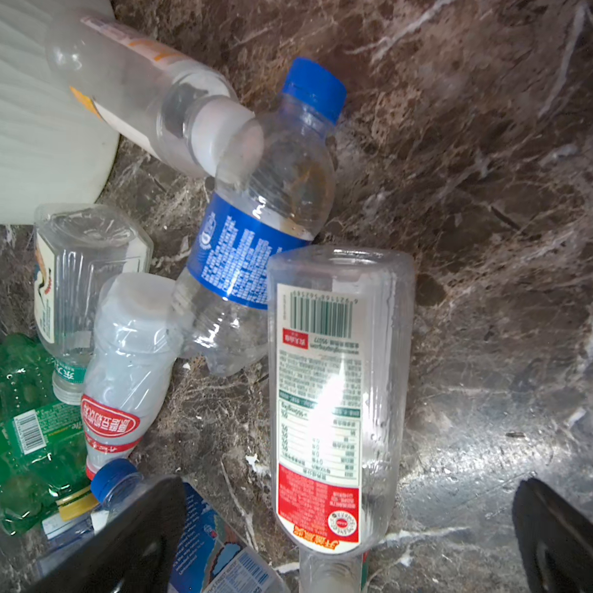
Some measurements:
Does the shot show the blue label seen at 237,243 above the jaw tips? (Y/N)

Y

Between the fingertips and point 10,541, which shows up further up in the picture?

the fingertips

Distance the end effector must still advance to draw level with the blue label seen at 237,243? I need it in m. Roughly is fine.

0.10 m

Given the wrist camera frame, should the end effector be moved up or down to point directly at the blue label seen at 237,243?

up

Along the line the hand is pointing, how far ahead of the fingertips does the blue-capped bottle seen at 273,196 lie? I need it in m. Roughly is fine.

0.10 m

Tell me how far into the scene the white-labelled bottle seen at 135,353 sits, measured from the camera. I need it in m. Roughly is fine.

0.21 m

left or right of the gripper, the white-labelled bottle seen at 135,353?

left

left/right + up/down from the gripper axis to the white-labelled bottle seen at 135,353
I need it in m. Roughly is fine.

left by 0.13 m; down by 0.03 m

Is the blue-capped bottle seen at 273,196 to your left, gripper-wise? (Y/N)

Y

